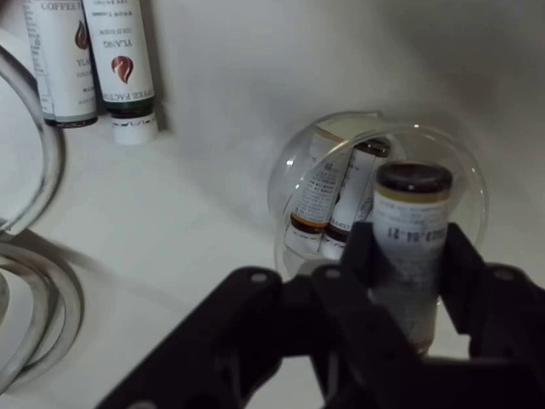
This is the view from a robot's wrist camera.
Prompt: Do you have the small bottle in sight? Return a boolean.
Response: True

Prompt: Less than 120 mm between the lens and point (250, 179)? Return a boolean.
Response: False

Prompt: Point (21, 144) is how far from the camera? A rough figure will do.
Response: About 254 mm.

